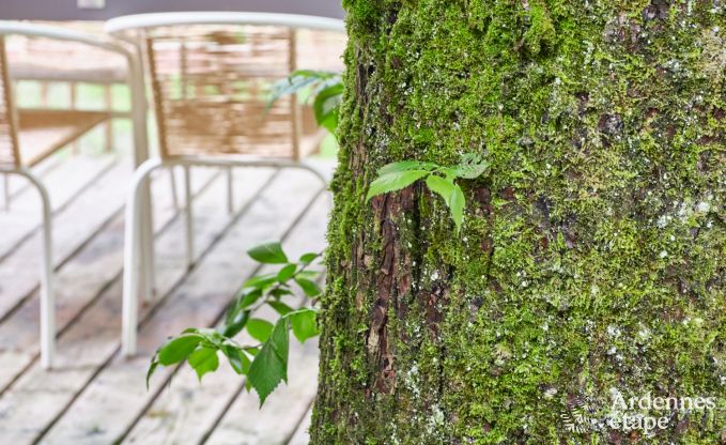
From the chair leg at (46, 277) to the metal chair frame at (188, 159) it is 0.4 m.
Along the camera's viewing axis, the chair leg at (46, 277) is 3.6 m out.
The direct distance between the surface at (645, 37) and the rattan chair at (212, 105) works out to 1.7 m.
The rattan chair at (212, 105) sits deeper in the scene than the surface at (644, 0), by 1.5 m.
